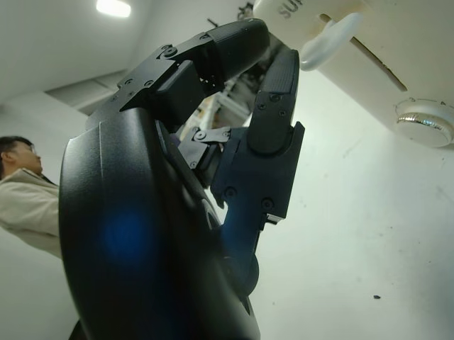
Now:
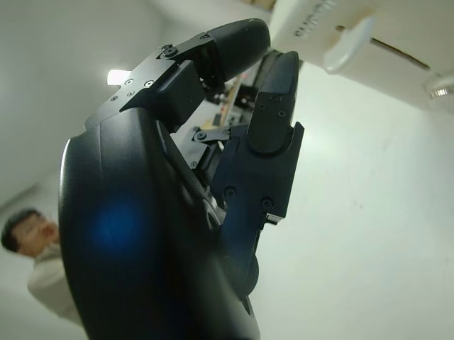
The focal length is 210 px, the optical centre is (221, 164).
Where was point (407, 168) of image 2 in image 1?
[356, 182]
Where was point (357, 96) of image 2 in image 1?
[339, 97]
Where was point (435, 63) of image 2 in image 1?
[411, 86]
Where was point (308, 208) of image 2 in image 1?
hidden
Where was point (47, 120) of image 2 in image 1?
[22, 37]
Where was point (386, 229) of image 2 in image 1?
[320, 233]
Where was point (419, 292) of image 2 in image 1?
[330, 297]
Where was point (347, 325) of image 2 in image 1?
[263, 307]
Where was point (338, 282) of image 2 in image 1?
[267, 268]
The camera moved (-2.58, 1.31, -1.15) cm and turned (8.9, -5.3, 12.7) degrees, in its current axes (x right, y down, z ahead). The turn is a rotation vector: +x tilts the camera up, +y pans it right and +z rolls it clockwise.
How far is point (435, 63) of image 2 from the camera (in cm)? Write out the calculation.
In image 1: (411, 86)
Lens distortion: too large to triangulate
Depth by eye ≈ 14.2 cm
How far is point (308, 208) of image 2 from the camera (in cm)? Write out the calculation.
In image 1: hidden, so can't triangulate
Depth by eye ≈ 35.7 cm
